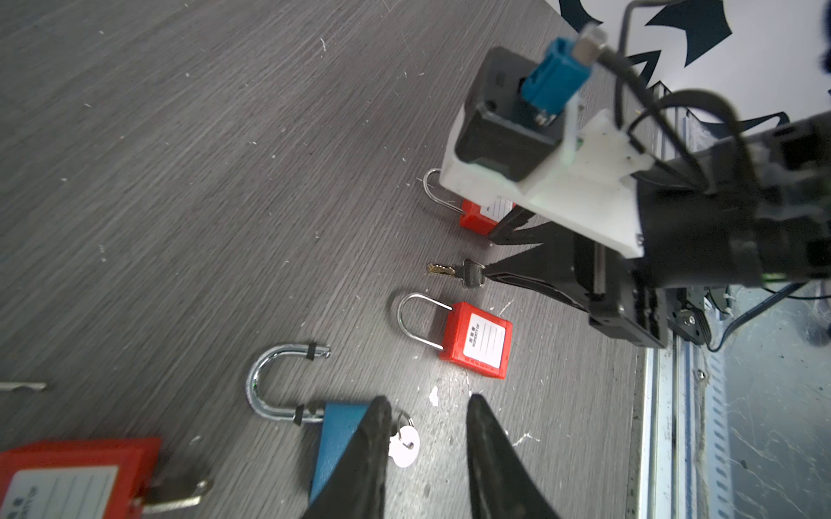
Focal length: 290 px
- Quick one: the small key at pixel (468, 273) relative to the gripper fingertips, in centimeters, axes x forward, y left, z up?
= (14.2, -3.5, 3.2)
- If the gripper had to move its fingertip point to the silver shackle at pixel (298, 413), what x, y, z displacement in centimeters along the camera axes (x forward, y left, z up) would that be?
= (6.3, 6.8, -3.3)
